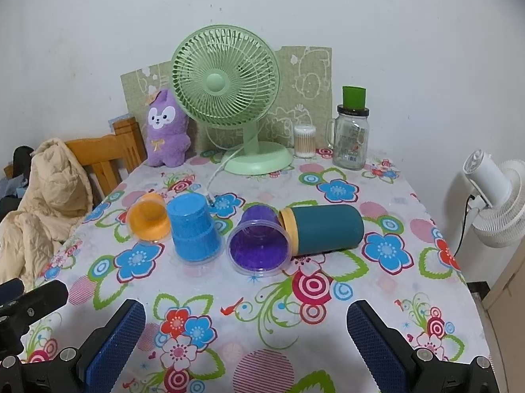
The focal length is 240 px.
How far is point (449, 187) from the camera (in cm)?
60.0
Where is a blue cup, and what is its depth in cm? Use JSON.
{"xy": [195, 235], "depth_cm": 30.6}
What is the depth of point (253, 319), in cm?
25.8
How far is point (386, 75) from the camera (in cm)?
45.7
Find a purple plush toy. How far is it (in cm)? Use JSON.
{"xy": [167, 138], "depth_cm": 57.7}
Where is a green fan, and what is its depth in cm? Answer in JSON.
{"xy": [226, 75], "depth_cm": 36.0}
